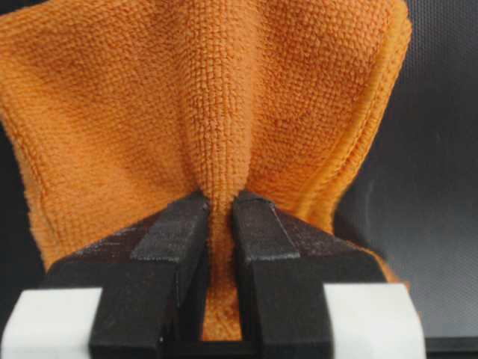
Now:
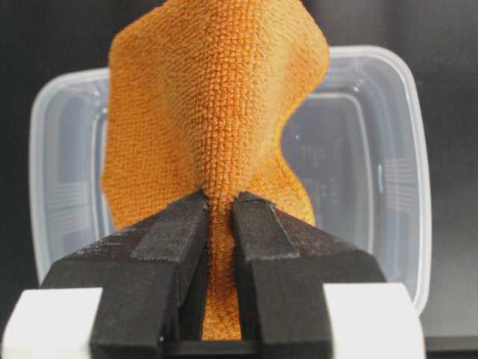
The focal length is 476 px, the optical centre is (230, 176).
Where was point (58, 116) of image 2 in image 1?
out of view
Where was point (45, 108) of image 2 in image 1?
out of view
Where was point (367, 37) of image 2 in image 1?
out of view
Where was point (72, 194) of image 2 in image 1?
out of view
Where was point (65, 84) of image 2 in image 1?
out of view
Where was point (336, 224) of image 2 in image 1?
out of view
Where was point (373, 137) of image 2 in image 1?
out of view
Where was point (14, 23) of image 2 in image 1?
out of view
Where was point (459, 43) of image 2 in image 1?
out of view
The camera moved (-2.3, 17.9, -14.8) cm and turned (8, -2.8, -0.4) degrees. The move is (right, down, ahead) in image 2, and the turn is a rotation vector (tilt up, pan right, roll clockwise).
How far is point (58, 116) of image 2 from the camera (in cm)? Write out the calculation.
Same point in image 1: out of view, so can't triangulate
Depth ≈ 27.4 cm
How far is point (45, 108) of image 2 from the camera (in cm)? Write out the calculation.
Same point in image 1: out of view, so can't triangulate
Depth ≈ 26.0 cm
